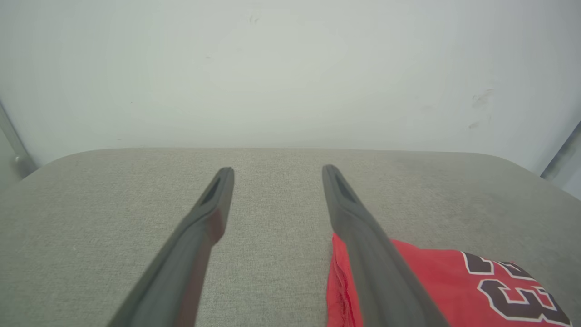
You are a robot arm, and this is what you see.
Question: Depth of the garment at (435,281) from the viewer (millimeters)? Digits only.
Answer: 229

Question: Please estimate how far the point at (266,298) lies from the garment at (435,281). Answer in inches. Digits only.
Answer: 7.0

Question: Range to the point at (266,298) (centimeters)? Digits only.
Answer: 21.6

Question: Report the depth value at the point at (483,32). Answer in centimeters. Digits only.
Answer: 60.6

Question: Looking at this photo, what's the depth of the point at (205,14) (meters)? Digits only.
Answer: 0.514

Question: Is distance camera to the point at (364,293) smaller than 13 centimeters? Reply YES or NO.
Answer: YES

